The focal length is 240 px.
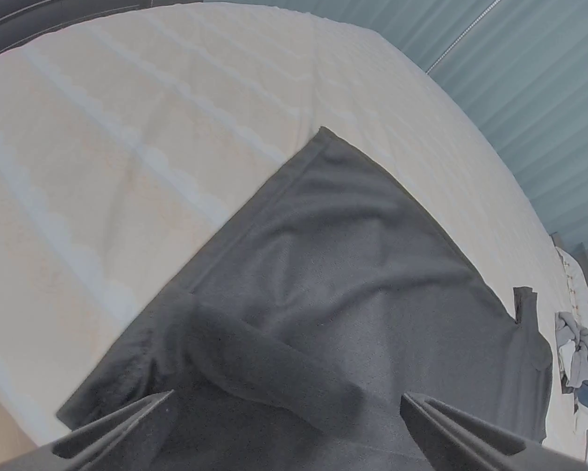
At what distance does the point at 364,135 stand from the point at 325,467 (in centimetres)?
32.6

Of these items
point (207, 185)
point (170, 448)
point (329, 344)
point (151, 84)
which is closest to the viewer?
point (170, 448)

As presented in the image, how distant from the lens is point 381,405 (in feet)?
0.404

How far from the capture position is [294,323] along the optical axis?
131mm

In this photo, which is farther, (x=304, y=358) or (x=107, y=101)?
(x=107, y=101)

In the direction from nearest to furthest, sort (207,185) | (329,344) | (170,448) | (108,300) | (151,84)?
(170,448), (108,300), (329,344), (207,185), (151,84)

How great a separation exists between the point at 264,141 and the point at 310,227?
0.091 m

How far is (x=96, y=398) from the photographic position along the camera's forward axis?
2.78 inches

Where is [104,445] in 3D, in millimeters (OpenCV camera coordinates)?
(-51, 53, 38)

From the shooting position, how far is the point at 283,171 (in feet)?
0.604

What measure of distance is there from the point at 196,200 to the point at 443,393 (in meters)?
0.242

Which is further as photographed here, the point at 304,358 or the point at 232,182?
the point at 232,182

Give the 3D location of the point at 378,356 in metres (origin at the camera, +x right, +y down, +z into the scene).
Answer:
(0.058, 0.080, 0.146)

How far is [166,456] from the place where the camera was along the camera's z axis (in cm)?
7.1

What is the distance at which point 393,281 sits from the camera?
0.185 meters

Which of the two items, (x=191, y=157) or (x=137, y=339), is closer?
(x=137, y=339)

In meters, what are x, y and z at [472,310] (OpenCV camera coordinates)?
(0.204, 0.077, 0.229)

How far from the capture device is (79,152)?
0.428 ft

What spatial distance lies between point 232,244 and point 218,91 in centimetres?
17.0

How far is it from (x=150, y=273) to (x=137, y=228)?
29 mm

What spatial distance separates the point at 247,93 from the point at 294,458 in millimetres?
303

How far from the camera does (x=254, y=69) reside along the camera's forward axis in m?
0.272

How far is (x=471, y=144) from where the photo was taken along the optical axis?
640mm
